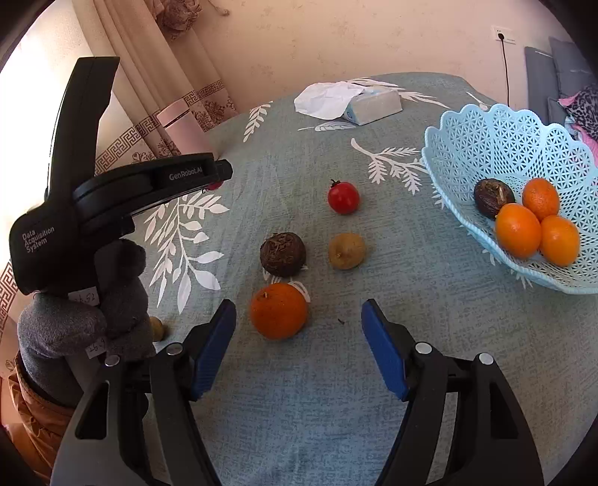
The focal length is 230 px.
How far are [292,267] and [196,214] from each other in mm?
212

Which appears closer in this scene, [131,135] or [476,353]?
[476,353]

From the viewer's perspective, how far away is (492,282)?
4.53 inches

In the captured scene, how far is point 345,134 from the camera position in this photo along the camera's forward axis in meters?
0.30

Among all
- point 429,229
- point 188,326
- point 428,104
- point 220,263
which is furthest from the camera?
point 428,104

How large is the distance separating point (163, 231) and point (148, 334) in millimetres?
267

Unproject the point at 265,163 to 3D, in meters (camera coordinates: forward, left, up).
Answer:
(0.328, 0.045, 0.122)

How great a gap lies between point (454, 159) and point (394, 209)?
0.264 ft

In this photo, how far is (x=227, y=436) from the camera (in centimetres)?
11.1

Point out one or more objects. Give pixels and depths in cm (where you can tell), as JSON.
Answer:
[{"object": "dark brown fruit", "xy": [282, 254], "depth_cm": 18.0}, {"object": "small fruit", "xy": [156, 329]}, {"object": "yellow-brown fruit", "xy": [346, 249], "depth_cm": 15.9}, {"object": "light blue basket", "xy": [498, 139]}, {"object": "orange", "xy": [278, 310], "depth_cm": 14.0}]

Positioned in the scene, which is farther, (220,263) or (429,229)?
(220,263)

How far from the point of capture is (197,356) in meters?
0.07

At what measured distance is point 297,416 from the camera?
0.11 metres

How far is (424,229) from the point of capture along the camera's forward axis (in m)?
0.17

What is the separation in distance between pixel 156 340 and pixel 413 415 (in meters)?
0.22

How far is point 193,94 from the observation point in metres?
0.64

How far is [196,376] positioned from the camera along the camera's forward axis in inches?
2.52

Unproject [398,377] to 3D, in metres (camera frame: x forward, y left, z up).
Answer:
(0.064, -0.035, -0.045)
